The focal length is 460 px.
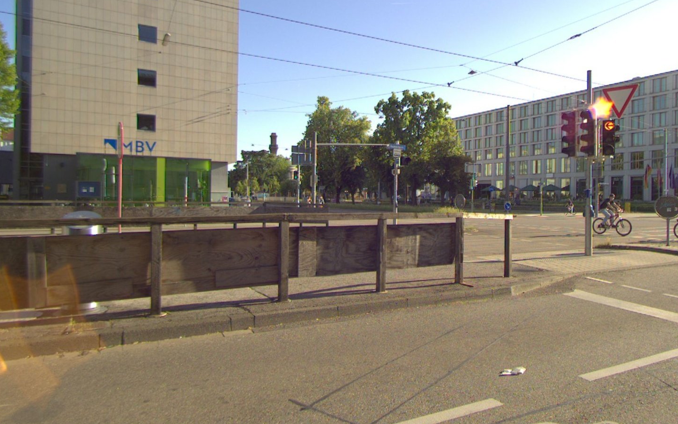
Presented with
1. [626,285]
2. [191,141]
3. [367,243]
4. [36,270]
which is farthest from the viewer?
[191,141]

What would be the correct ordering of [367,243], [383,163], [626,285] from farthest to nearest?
[383,163]
[626,285]
[367,243]

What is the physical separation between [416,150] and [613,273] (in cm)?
5376

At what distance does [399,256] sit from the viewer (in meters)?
6.74

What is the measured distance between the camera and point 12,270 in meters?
4.79

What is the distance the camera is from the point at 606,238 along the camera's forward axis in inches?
600

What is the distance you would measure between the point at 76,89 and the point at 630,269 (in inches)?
1464

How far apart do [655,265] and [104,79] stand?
122 ft

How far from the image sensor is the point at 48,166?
114ft

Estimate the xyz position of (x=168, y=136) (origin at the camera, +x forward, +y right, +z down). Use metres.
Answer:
(37.67, -13.31, -5.75)

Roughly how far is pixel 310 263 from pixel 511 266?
15.2 feet

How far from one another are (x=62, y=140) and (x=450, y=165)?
134ft

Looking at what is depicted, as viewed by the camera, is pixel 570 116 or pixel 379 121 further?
pixel 379 121

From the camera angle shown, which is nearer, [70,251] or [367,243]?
[70,251]

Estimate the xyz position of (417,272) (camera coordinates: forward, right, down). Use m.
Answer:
(7.99, 1.37, 1.00)

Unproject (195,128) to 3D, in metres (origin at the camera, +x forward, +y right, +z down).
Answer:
(38.50, -11.52, -6.50)

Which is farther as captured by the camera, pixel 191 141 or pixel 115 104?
pixel 191 141

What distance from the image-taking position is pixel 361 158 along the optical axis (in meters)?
74.2

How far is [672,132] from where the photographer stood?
244 ft

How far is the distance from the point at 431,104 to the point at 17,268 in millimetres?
64053

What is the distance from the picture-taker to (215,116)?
39.1 meters

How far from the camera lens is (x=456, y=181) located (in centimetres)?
5714

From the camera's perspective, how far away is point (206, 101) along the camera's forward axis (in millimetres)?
38752
